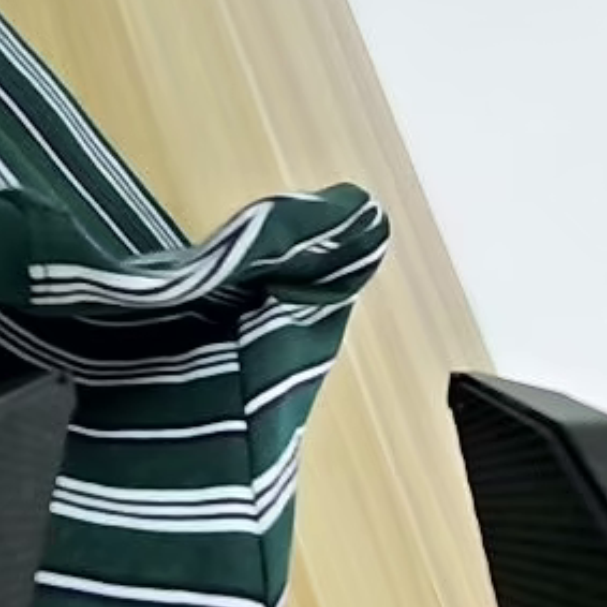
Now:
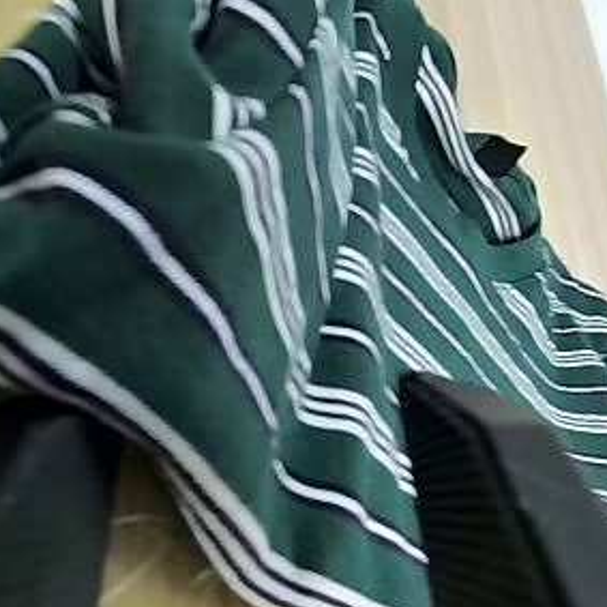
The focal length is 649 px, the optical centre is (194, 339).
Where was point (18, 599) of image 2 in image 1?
on the gripper
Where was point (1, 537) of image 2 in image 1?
on the gripper
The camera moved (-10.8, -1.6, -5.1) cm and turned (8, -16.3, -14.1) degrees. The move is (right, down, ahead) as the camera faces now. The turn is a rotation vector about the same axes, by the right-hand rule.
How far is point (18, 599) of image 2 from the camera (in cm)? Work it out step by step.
Match in image 1: it moves with the camera, so can't triangulate
Estimated depth ~ 6.7 cm
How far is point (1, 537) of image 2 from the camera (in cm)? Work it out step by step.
Match in image 1: it moves with the camera, so can't triangulate
Estimated depth ~ 6.5 cm
